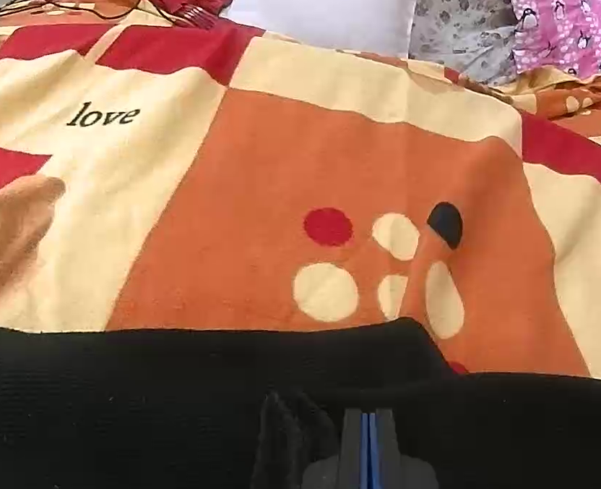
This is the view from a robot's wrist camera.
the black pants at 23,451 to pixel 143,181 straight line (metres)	0.17
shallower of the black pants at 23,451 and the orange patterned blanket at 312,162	black pants
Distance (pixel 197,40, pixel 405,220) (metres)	0.22
